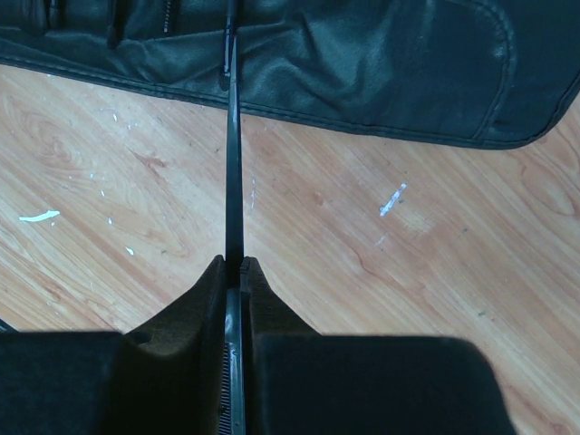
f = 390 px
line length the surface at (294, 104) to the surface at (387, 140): 60 mm.
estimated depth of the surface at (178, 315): 86 mm.
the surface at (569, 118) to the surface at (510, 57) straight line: 53 mm.
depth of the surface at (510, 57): 215 mm.
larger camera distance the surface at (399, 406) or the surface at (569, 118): The surface at (569, 118).
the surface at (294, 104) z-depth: 230 mm.
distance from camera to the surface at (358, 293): 282 mm.
